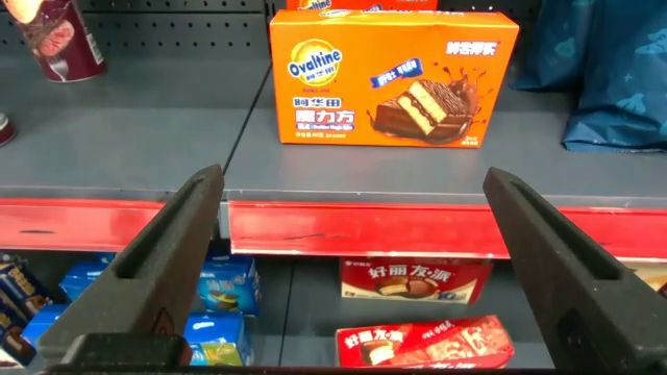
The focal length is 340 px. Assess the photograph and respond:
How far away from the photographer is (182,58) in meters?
0.481

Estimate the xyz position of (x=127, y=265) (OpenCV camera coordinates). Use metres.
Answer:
(-0.047, 0.018, 0.078)

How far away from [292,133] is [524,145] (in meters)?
0.210

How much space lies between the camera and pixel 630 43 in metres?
0.290

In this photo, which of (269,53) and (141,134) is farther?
(269,53)

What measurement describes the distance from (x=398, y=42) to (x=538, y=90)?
23.9 centimetres

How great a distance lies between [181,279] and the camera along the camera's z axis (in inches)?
3.40

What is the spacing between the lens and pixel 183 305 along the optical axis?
8.8 centimetres

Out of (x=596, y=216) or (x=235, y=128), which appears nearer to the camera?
(x=596, y=216)

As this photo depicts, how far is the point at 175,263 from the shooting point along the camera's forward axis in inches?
3.27

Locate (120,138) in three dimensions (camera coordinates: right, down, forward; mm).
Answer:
(-197, -46, 316)

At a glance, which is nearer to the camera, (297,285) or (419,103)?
(419,103)

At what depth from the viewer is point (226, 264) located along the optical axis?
57.2cm

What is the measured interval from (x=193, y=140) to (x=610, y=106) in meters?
0.375

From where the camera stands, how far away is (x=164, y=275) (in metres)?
0.077

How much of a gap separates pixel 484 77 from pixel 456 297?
1.602 feet

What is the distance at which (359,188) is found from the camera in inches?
10.19

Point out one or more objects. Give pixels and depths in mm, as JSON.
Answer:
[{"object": "orange chocolate-cake box", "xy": [391, 78], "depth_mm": 272}]
